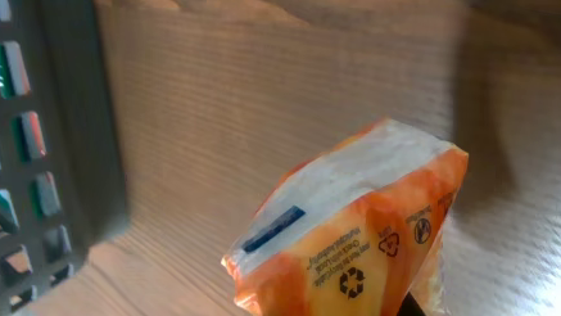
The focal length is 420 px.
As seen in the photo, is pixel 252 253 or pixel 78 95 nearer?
pixel 252 253

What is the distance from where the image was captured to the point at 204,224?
0.252m

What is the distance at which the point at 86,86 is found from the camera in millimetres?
258

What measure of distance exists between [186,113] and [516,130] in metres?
0.163

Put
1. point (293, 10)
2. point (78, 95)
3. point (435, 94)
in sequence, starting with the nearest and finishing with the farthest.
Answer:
point (435, 94) → point (293, 10) → point (78, 95)

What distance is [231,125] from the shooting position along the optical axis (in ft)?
0.670

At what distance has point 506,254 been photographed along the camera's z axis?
130mm

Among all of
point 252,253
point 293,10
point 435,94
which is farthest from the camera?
point 293,10

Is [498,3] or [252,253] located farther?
[498,3]

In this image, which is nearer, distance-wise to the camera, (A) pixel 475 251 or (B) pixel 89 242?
(A) pixel 475 251

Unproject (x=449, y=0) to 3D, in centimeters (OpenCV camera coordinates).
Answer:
(5.0, -4.6, 11.7)

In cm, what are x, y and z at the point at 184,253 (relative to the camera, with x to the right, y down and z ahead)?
(-6.1, 6.2, 28.0)

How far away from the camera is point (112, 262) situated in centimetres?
37.3

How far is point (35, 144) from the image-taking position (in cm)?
24.5

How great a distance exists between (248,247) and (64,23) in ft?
0.703

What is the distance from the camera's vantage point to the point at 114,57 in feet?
0.841

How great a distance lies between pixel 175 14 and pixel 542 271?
0.188 m

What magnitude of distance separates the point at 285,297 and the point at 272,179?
129mm

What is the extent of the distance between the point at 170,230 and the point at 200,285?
0.135 feet

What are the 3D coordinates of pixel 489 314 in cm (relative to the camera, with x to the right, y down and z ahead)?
(7.5, 5.6, 14.1)

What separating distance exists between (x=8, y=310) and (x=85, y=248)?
50 millimetres

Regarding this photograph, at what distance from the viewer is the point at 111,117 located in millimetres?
279

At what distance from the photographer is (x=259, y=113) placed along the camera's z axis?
188 mm
